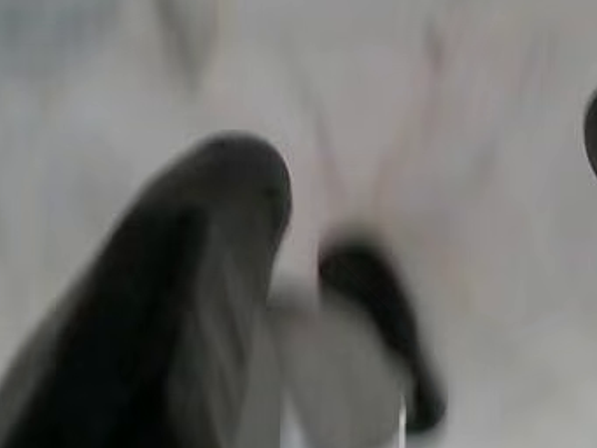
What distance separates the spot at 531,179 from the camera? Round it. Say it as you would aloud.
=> fifty-nine centimetres
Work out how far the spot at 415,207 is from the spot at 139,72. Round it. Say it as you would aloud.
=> twenty-eight centimetres
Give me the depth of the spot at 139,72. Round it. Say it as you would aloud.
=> sixty-seven centimetres
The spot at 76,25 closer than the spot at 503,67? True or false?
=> false
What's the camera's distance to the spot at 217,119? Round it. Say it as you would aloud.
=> sixty-five centimetres
